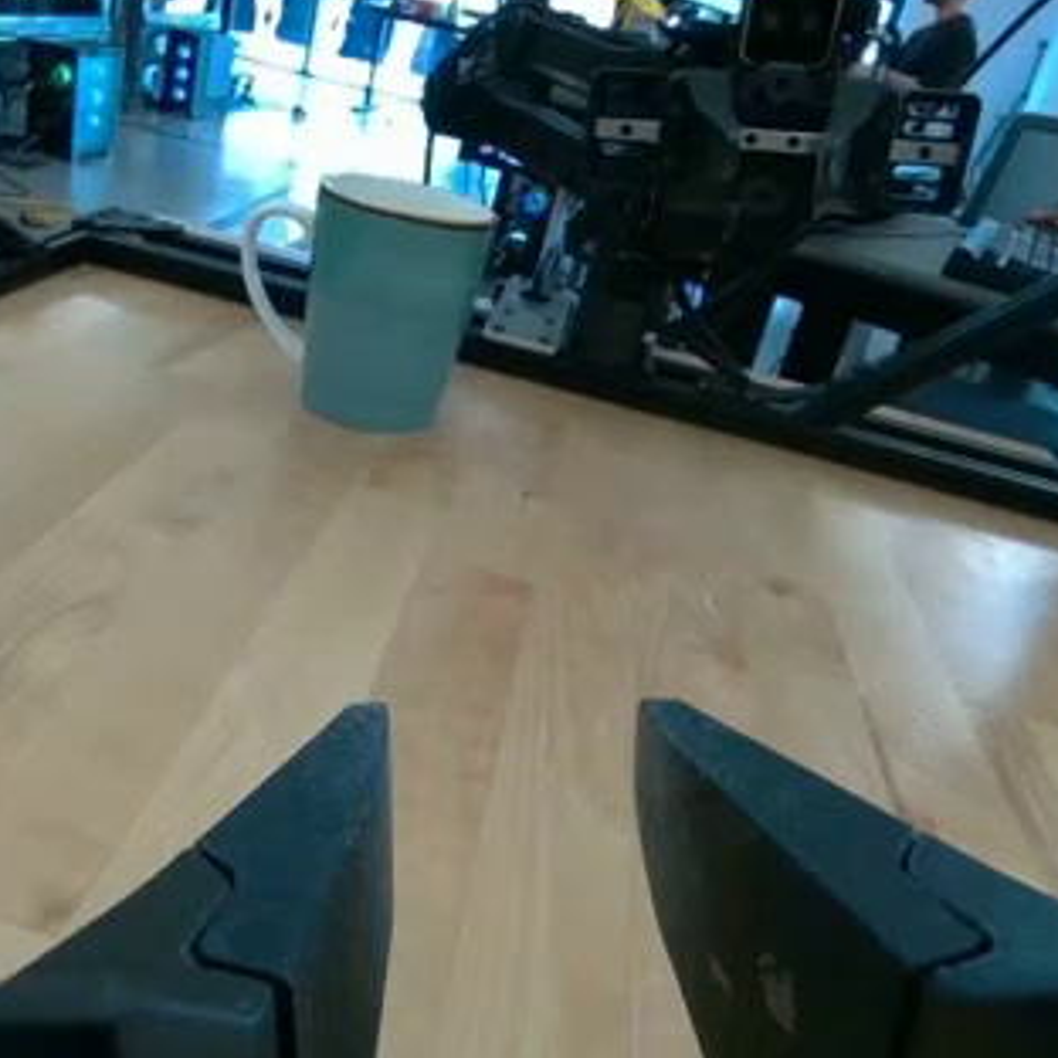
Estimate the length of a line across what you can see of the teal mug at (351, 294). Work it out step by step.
Real span ~ 12.6 cm
Edge pixels: (322, 413), (381, 177)
Span in the image = sqrt((381 - 322)**2 + (413 - 177)**2) = 243 px
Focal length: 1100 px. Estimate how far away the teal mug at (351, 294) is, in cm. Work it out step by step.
Depth = focal length * real span / span in the image = 1100 * 12.6 / 243 = 57.0 cm
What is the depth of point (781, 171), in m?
0.55
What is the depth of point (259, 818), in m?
0.08
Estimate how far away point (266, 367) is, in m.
0.65
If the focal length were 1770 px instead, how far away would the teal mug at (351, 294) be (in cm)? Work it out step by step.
Depth = focal length * real span / span in the image = 1770 * 12.6 / 243 = 91.8 cm
